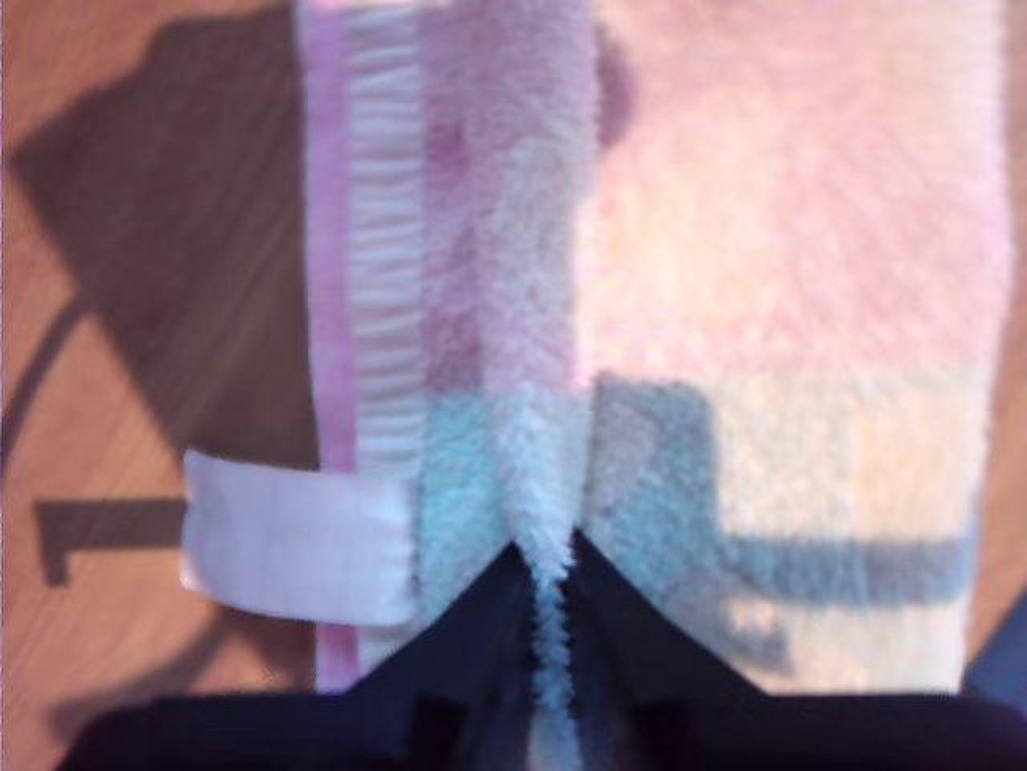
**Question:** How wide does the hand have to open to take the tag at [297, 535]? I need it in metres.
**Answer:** I'd say 0.031 m.

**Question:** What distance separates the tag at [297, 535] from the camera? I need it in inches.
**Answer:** The tag at [297, 535] sits about 5.9 in away.

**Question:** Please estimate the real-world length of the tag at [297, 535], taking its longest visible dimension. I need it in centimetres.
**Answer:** Roughly 4.8 cm.

